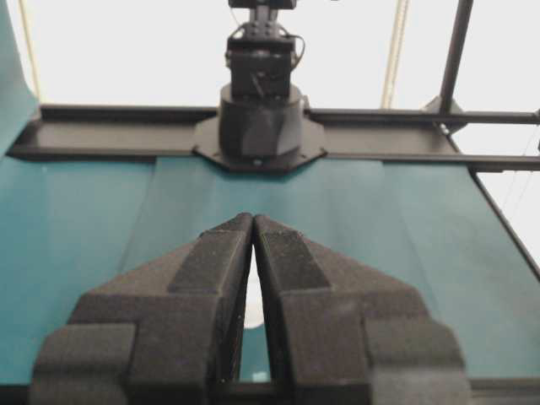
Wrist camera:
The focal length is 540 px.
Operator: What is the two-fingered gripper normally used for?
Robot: grasping and moving objects
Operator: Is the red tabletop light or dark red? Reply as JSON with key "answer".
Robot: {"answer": "The tabletop is teal, not red."}
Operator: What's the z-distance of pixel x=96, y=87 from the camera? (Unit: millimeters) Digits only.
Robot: 1068
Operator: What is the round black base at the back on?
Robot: It is on the dark rail along the far edge of the table.
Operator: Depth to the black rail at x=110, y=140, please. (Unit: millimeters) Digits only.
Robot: 784
